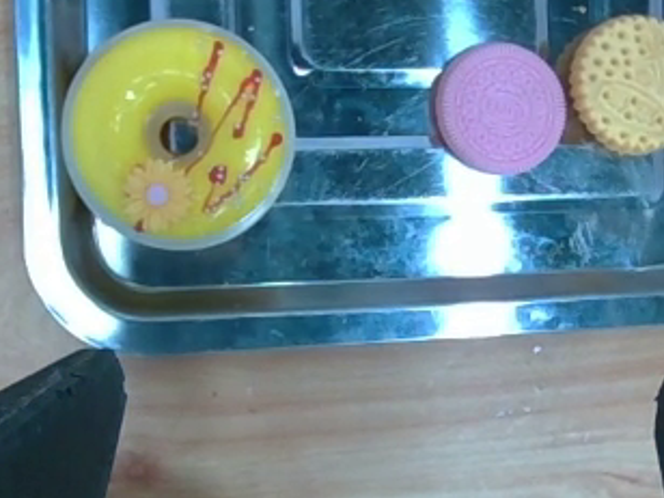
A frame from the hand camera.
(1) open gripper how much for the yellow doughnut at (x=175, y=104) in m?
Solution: 0.065
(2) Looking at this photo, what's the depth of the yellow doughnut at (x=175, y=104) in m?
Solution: 0.274
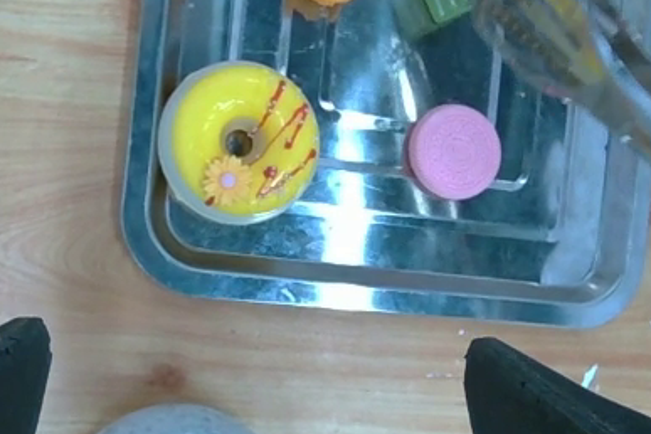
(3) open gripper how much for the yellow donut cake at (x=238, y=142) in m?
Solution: 0.067
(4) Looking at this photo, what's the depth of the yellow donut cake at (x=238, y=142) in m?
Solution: 0.304
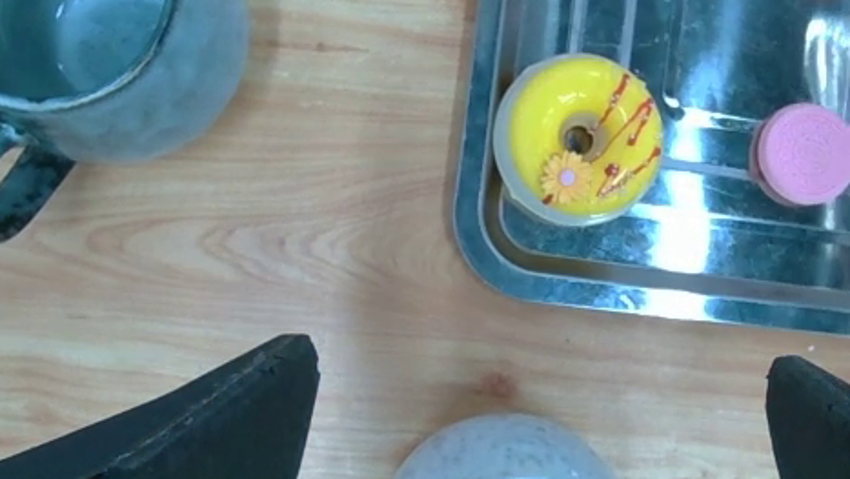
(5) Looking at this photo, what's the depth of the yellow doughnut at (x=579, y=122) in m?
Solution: 0.314
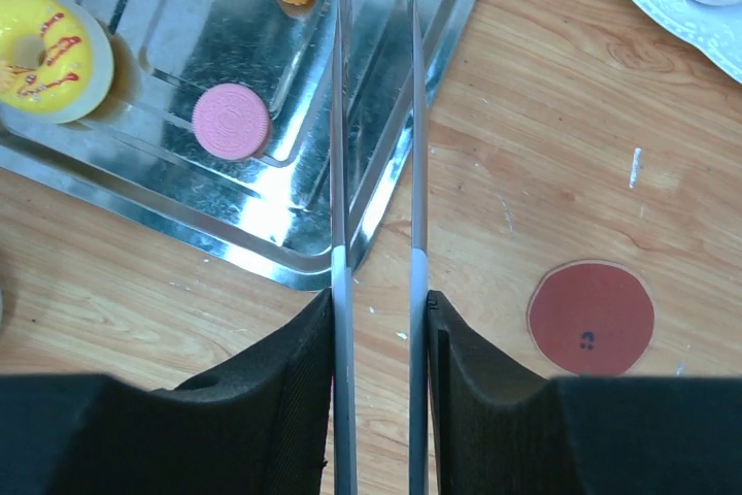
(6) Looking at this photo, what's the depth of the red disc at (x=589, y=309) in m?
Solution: 0.294
